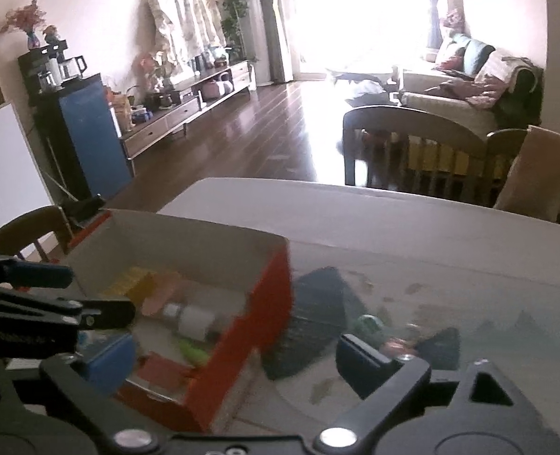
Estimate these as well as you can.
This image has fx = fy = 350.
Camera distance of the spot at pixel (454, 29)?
3507 mm.
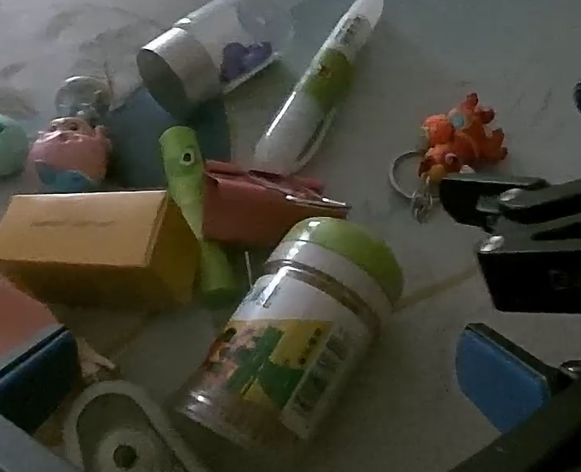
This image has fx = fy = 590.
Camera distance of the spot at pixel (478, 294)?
228 mm.
